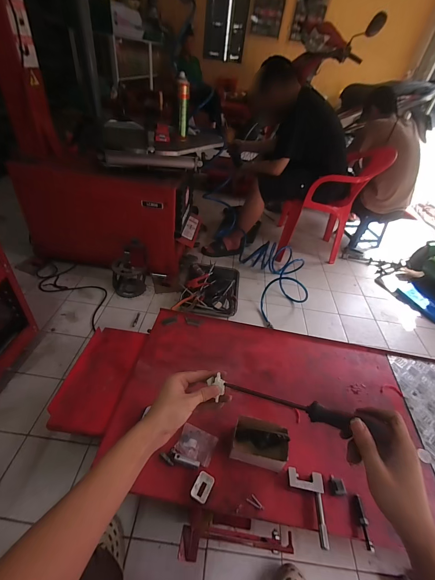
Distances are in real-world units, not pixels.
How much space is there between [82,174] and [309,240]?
5.144 feet

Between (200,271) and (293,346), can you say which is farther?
(200,271)

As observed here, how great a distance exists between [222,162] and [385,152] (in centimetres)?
125.9

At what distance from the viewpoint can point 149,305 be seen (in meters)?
1.343

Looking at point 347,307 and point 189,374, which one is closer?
point 189,374

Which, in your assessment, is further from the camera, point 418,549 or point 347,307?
point 347,307

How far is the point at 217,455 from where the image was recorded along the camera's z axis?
27.84 inches

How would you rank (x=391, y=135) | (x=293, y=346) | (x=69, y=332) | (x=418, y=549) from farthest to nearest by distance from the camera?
(x=391, y=135) → (x=69, y=332) → (x=293, y=346) → (x=418, y=549)

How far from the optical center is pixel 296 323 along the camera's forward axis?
4.450 feet

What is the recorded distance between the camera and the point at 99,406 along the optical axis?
79.5cm

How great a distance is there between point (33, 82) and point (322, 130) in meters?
1.275

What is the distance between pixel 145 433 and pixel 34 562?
150 millimetres

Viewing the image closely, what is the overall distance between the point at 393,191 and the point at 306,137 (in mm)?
741

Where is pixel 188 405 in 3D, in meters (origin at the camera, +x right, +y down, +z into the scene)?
(-0.043, 0.173, 0.402)

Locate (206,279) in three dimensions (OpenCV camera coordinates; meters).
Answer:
(-0.059, -0.054, 1.413)

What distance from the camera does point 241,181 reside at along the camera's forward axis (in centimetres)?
160.7

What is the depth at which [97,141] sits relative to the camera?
3.559ft

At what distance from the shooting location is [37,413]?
3.009ft

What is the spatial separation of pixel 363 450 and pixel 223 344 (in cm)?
66.4

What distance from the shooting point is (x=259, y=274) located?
5.292 feet

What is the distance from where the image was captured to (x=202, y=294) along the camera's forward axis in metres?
1.356

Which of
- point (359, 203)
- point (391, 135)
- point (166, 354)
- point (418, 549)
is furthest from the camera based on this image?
point (359, 203)

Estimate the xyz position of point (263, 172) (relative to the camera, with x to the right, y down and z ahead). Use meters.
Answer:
(0.249, -0.630, 1.451)
